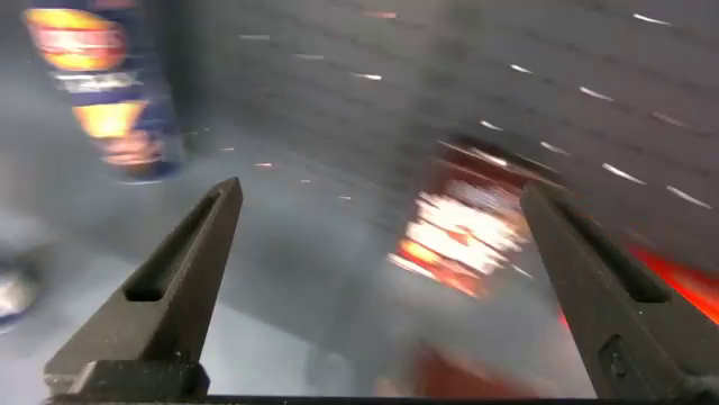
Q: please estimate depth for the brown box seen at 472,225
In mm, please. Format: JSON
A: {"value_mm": 340}
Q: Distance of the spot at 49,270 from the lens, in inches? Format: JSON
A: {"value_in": 13.2}
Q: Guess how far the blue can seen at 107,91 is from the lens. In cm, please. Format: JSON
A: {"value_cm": 32.9}
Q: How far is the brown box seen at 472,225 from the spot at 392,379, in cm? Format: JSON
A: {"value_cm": 15.7}
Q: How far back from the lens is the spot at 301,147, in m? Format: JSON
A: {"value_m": 0.404}
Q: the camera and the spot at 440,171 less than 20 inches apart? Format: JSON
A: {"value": true}
